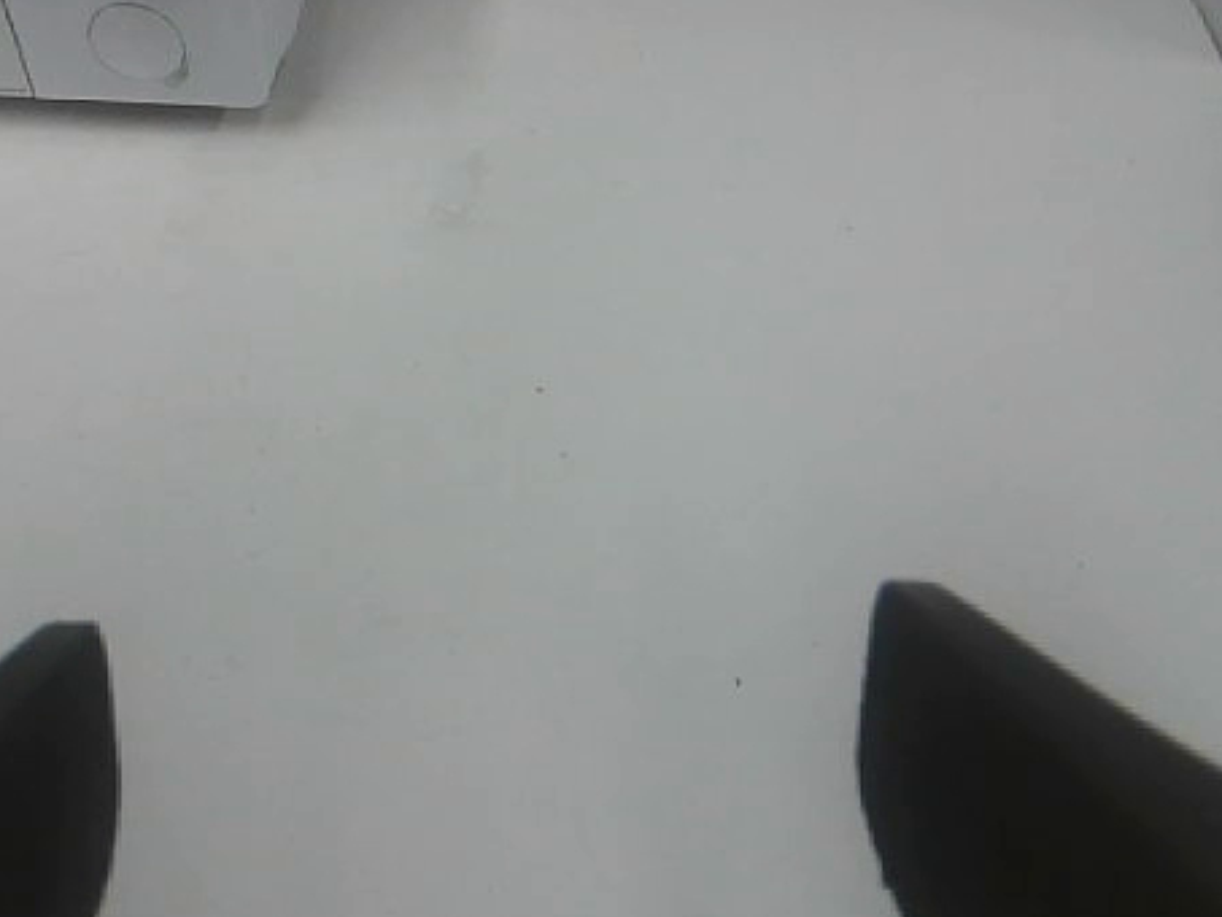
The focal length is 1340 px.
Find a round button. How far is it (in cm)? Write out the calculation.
Pixel: (133, 39)
Endpoints: (90, 41), (182, 41)
Apparent size = 182 - 90 = 92 px
Real size ≈ 3.4 cm
Depth = focal length × real size / apparent size = 1340 × 3.4 / 92 = 49.5 cm
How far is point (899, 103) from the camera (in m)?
0.54
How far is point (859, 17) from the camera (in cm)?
57.5
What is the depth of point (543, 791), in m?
0.36
